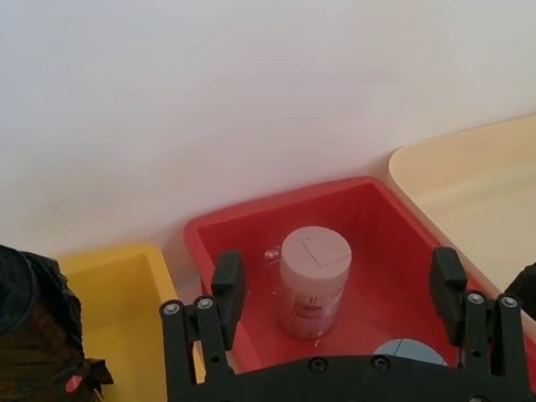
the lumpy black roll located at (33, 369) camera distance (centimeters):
18.2
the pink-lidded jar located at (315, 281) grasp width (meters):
0.046
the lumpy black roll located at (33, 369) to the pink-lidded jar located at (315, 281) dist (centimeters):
16.4
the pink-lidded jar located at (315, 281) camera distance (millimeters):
295
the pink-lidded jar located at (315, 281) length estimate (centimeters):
9.0
